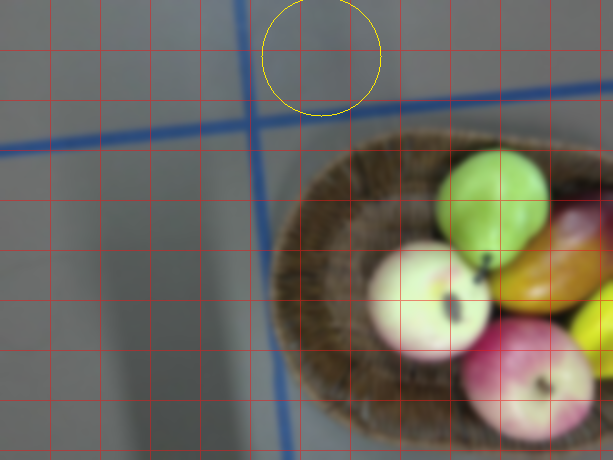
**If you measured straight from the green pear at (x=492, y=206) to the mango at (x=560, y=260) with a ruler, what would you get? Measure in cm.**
6.1 cm

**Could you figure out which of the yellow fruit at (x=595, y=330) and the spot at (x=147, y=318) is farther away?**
The spot at (x=147, y=318)

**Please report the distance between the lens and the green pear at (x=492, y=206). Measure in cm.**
28.1 cm

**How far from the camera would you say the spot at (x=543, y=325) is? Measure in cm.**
28.9 cm

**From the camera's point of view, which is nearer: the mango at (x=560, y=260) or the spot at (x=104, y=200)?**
The mango at (x=560, y=260)

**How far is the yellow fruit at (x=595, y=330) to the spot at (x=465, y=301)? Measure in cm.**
9.5 cm

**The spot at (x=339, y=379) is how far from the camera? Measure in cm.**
33.0 cm

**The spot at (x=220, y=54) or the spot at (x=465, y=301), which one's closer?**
The spot at (x=465, y=301)

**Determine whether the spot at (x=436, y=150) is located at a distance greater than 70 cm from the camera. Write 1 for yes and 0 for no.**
0

